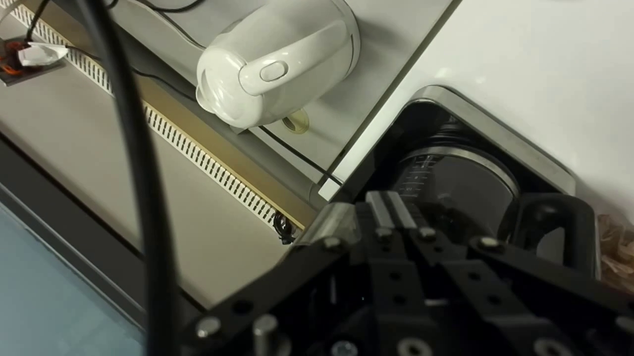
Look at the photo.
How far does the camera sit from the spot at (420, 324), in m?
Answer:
Somewhere near 0.078 metres.
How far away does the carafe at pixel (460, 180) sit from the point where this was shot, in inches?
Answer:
It's roughly 12.9 inches from the lens.
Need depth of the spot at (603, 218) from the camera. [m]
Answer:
0.387 metres.
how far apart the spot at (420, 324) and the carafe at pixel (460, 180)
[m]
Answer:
My estimate is 0.273 metres.
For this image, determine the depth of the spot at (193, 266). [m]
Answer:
Its depth is about 0.608 metres.
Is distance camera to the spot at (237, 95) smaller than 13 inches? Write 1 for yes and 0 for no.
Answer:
0
